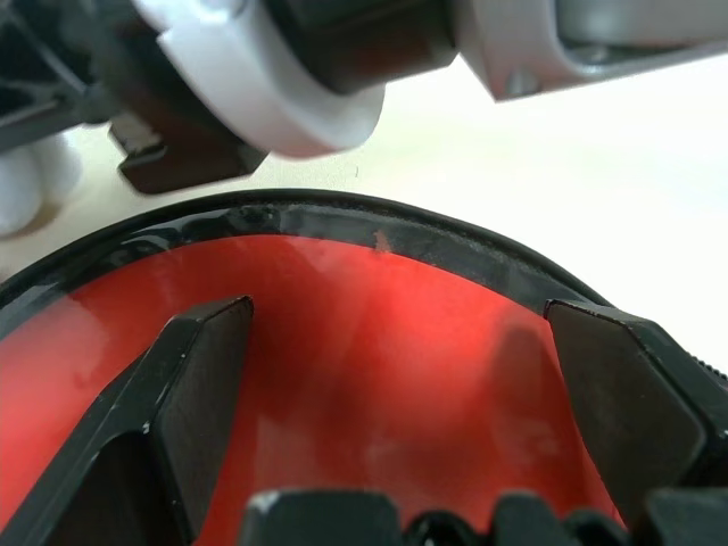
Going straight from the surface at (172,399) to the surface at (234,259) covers 63 mm.
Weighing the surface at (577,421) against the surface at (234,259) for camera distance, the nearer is the surface at (577,421).
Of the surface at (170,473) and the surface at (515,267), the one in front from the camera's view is the surface at (170,473).
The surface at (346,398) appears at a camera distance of 99 mm.
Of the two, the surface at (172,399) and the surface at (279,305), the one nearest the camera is the surface at (172,399).
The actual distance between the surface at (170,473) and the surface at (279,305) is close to 55 mm.
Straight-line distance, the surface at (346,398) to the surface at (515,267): 55 mm.
